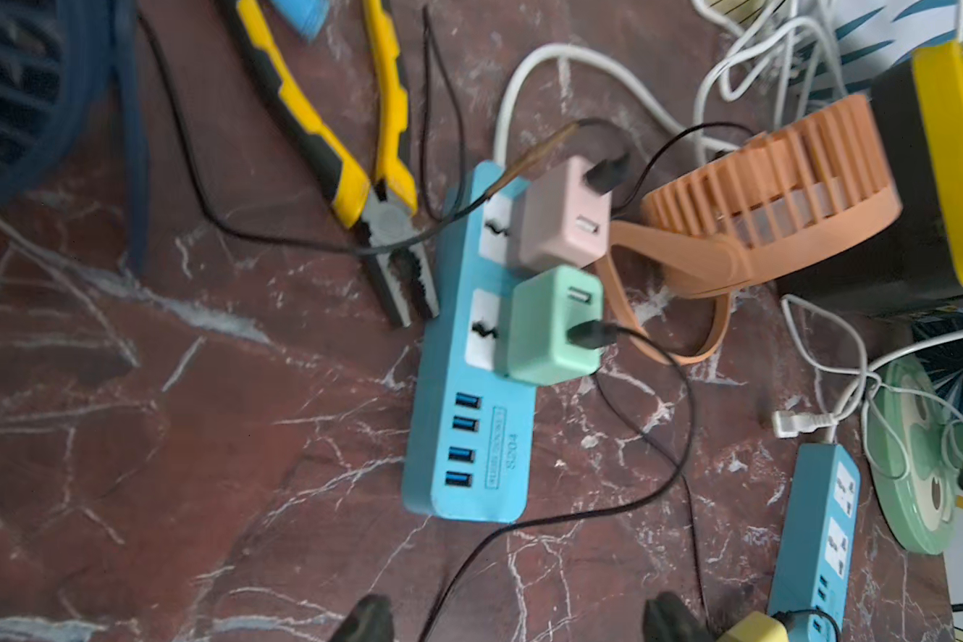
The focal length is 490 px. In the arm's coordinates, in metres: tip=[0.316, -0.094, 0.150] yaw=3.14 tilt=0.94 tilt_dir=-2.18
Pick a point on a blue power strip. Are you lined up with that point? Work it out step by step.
Blue power strip: at (472, 409)
Spot straight below the gripper: (315, 541)
Error right in the image: about 0.054 m
Error up in the image: about 0.050 m
Image right, in the arm's axes = (cos(yaw), sin(yaw)) = (cos(3.14), sin(3.14)) = (-1.000, 0.002)
Image up, in the arm's axes = (-sin(yaw), cos(yaw)) = (-0.002, -1.000)
Move = error right * image right + error up * image up = 0.054 * (-1.000, 0.002) + 0.050 * (-0.002, -1.000) = (-0.054, -0.050) m
New position = tip + move = (0.316, -0.094) + (-0.054, -0.050) = (0.262, -0.144) m
Distance to move = sqrt((-0.054)^2 + (-0.050)^2) = 0.074 m
Lined up (within 0.02 m)? 0.074 >= 0.02, so no
